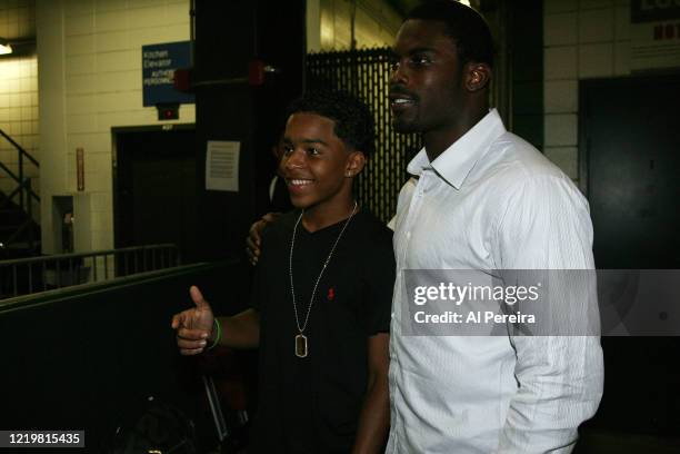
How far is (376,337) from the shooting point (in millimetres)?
1701

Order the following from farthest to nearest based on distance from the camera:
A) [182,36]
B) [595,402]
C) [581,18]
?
[182,36]
[581,18]
[595,402]

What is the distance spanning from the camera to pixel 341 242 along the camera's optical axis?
1837 millimetres

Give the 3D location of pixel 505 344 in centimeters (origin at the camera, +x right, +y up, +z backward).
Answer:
(39, -28, -132)

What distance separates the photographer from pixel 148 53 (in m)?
6.69

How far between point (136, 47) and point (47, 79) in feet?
4.61

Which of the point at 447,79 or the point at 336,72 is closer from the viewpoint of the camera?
the point at 447,79

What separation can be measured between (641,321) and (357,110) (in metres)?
3.22

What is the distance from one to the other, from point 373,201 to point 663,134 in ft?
7.30

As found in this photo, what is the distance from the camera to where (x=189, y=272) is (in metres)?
3.40

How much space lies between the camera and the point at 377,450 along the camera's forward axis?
5.37 ft

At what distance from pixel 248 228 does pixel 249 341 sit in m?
1.89

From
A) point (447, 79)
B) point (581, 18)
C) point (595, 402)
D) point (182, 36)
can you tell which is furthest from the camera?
point (182, 36)

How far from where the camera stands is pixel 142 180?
704cm

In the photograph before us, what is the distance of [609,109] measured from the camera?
14.0ft

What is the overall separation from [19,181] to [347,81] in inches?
217

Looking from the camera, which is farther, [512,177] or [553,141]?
[553,141]

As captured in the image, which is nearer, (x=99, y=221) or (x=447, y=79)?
(x=447, y=79)

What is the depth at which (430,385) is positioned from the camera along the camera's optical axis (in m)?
1.39

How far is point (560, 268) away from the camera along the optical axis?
1.15 metres

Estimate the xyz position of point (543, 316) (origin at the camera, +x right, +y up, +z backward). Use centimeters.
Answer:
(43, -19, -117)

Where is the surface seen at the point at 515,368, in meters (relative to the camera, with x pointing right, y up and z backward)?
(0.40, -0.33, -1.29)

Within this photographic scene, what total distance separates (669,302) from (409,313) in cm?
352
